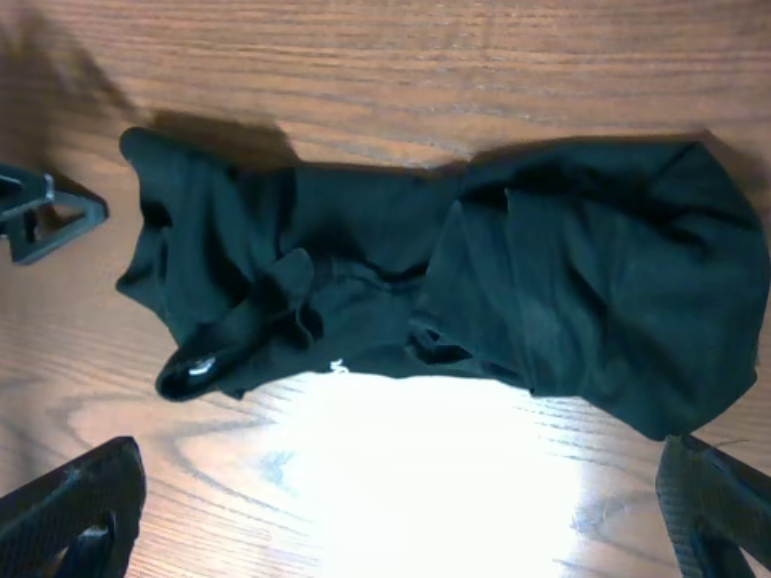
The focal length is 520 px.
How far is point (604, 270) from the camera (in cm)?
29.3
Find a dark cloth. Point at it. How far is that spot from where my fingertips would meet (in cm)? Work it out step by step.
Where the fingertips would meet: at (395, 478), depth ≈ 9.5 cm
Dark cloth: at (553, 272), depth ≈ 29.7 cm
Forward = object depth - fingertip depth = 29.7 - 9.5 = 20.2 cm
Right of the fingertips ≈ 8.9 cm
Down from the fingertips ≈ -4.3 cm
Total distance = sqrt(forward^2 + right^2 + down^2) = sqrt(20.2^2 + 8.9^2 + (-4.3)^2) = 22.5 cm
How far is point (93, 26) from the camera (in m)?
0.386
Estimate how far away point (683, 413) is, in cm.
29.3
